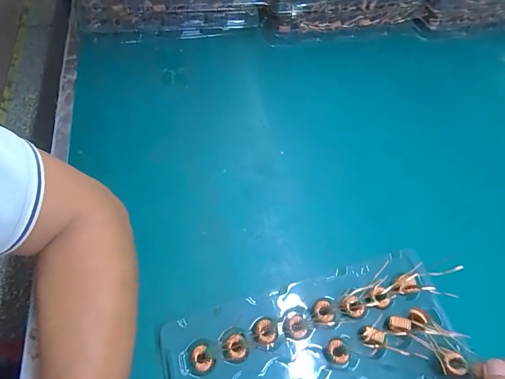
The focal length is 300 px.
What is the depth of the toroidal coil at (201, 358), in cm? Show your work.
Endpoints: (202, 343), (202, 374)
Physical span ~ 2.8 cm
Span in the image = 374 - 343 = 31 px
Distance = focal length * physical span / span in the image = 300 * 2.8 / 31 = 27.1 cm
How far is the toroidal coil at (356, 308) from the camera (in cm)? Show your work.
Endpoints: (354, 295), (354, 318)
Physical span ~ 2.4 cm
Span in the image = 318 - 295 = 23 px
Distance = focal length * physical span / span in the image = 300 * 2.4 / 23 = 31.3 cm
